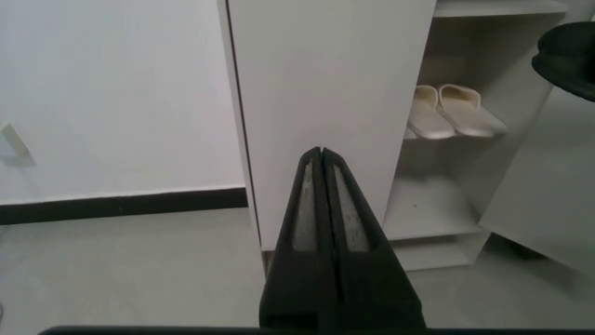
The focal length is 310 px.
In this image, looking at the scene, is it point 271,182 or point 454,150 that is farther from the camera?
point 454,150

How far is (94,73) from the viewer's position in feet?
1.976

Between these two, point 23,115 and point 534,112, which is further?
point 23,115

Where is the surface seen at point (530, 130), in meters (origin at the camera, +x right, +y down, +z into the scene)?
(0.363, -0.062, 0.474)

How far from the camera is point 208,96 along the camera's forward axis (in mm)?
652

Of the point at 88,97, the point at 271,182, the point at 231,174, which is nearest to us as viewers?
the point at 271,182

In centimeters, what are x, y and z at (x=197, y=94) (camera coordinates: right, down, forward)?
(-21.0, -16.1, 64.7)

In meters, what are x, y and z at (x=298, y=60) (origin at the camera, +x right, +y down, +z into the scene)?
(0.002, -0.131, 0.363)

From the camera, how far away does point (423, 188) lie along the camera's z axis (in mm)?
711

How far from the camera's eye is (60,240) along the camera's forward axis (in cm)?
77.2

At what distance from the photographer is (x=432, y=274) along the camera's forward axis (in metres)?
0.710

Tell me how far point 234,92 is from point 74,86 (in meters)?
0.449

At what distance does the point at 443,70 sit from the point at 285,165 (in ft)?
1.489

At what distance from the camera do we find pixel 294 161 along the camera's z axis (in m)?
0.454

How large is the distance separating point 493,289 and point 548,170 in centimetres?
33.0

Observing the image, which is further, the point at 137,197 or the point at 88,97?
the point at 137,197

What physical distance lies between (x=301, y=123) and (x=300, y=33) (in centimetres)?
11.6

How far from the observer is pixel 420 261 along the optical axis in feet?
2.330

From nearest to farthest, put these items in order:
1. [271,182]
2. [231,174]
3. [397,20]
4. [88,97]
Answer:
[397,20] < [271,182] < [88,97] < [231,174]

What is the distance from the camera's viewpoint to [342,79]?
0.386 meters

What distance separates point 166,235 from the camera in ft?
2.550

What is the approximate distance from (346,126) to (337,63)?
9.0 cm

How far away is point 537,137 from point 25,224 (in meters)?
1.155
